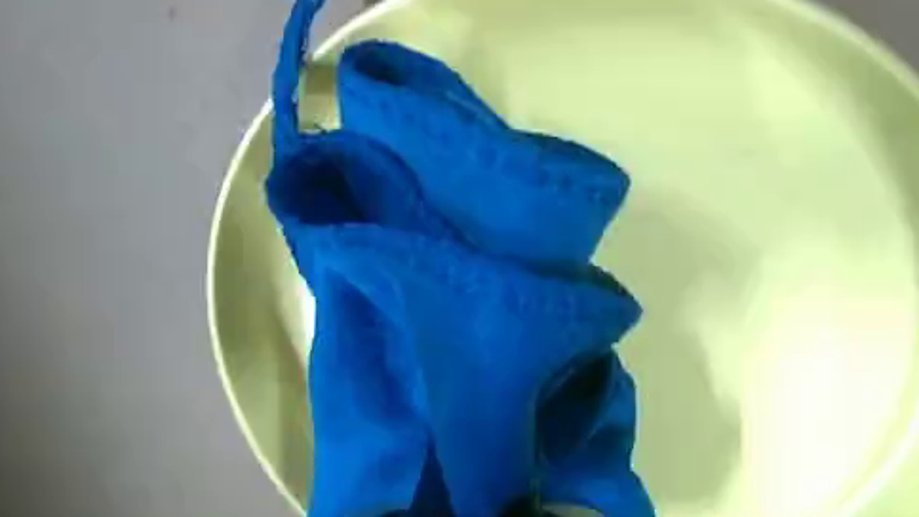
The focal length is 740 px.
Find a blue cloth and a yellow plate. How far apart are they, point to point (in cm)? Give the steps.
Blue cloth: at (440, 225), depth ~ 12.7 cm
Yellow plate: at (817, 244), depth ~ 16.6 cm
Offset in the image plane ~ 8.0 cm
Depth offset = 16.6 - 12.7 = 3.9 cm
Distance = sqrt(offset in the image plane**2 + depth offset**2) = sqrt(8.0**2 + 3.9**2) = 8.9 cm
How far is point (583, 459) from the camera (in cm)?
14.0
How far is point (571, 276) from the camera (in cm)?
12.5
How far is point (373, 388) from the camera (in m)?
0.142
